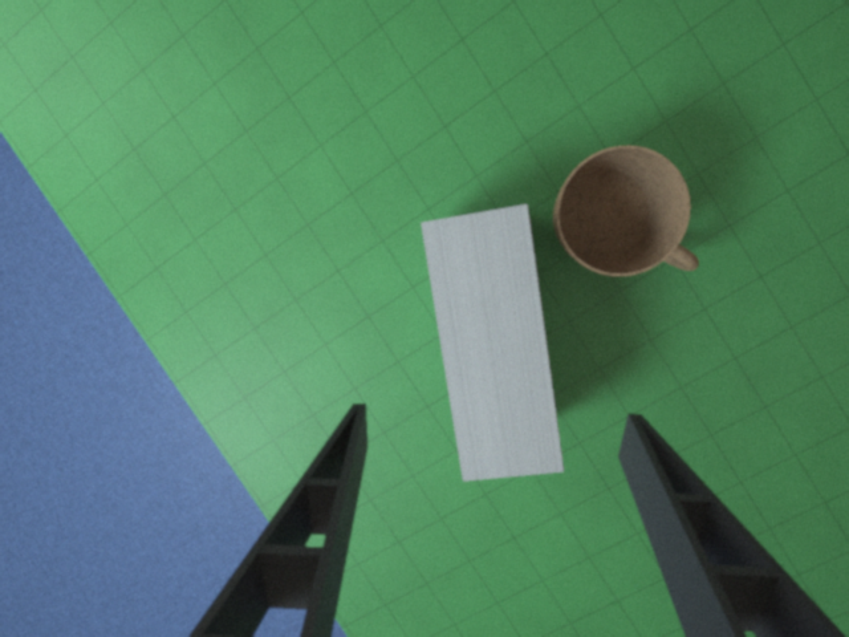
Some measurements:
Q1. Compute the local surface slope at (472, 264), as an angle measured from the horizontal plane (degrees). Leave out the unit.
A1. 0

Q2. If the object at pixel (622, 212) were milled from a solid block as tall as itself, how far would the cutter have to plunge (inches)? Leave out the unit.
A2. 3.1

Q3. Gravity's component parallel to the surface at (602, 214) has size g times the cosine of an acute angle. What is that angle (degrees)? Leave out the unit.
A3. 90

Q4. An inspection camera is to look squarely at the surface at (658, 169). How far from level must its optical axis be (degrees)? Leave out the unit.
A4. 3

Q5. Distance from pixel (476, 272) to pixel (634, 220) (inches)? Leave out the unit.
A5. 6.5

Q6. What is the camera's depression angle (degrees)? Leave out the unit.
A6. 78

